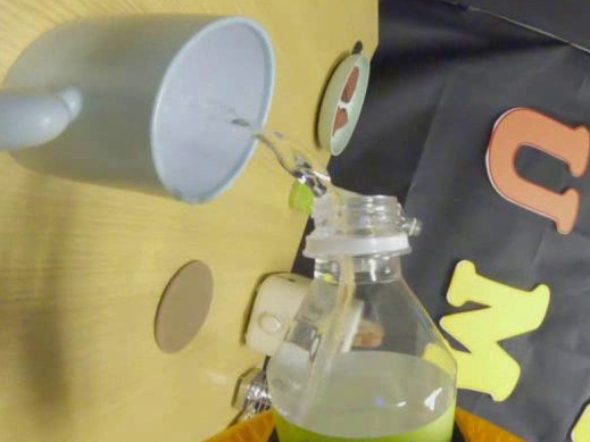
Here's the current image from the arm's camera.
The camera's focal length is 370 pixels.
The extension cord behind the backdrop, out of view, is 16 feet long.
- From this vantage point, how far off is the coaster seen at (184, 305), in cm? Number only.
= 39.5
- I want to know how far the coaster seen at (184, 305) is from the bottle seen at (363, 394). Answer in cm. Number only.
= 34.0
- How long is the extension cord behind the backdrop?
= The extension cord is 16 feet long.
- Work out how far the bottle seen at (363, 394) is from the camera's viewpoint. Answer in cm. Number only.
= 9.2
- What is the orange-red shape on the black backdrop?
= It is a letter U.
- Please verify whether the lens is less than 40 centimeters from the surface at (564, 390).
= No.
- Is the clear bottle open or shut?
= Open
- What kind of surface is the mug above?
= A light wood-look tabletop
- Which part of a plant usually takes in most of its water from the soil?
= The roots usually take in most of a plant's water.
